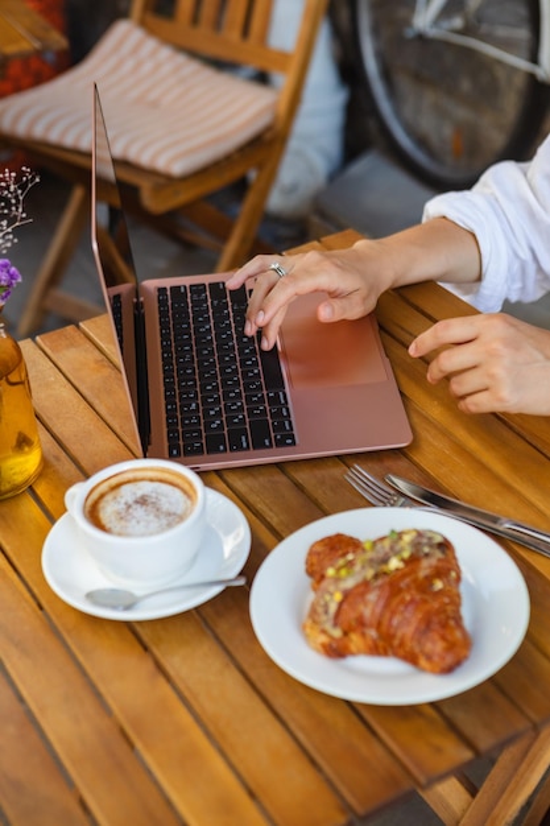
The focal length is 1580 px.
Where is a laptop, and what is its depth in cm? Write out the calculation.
Position in the image: (226, 366)
Edges: (94, 255), (389, 447)
Apparent size = √((389 - 94)² + (447 - 255)²) = 352 px
Physical size ≈ 30.1 cm
Distance from the camera = focal length × physical size / apparent size = 1580 × 30.1 / 352 = 135.1 cm
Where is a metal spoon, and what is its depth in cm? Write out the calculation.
Position in the image: (132, 598)
Edges: (89, 601), (245, 579)
Apparent size = √((245 - 89)² + (601 - 579)²) = 158 px
Physical size ≈ 11.4 cm
Distance from the camera = focal length × physical size / apparent size = 1580 × 11.4 / 158 = 114.0 cm
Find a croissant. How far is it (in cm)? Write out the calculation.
Position in the image: (388, 599)
Edges: (307, 574), (462, 619)
Apparent size = √((462 - 307)² + (619 - 574)²) = 161 px
Physical size ≈ 11.0 cm
Distance from the camera = focal length × physical size / apparent size = 1580 × 11.0 / 161 = 108.0 cm
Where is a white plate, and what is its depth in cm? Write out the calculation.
Position in the image: (391, 674)
Edges: (251, 614), (528, 608)
Apparent size = √((528 - 251)² + (614 - 608)²) = 277 px
Physical size ≈ 19.4 cm
Distance from the camera = focal length × physical size / apparent size = 1580 × 19.4 / 277 = 110.7 cm
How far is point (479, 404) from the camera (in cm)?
130.0
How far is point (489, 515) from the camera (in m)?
1.215
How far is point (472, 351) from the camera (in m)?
1.314
